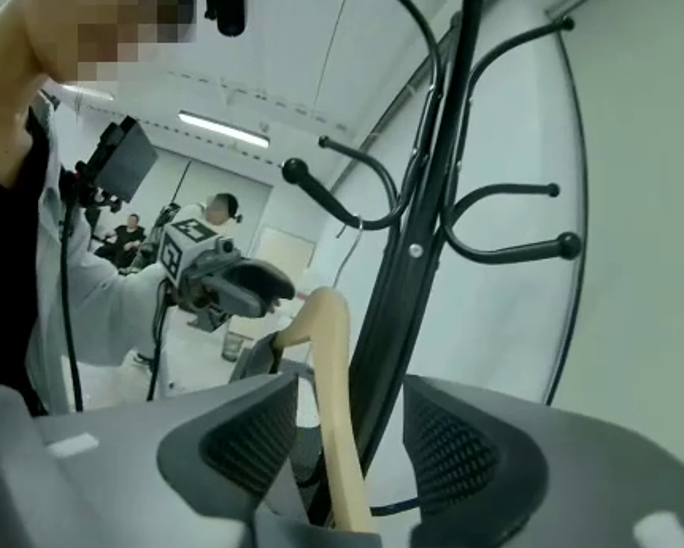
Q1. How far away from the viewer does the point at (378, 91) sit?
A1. ~171.0 cm

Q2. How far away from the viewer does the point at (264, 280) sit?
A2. ~31.9 cm

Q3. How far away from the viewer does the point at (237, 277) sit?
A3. ~31.9 cm

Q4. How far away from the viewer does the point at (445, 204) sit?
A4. ~20.0 cm

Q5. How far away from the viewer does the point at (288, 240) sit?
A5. ~380.7 cm

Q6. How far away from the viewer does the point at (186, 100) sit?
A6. ~246.9 cm

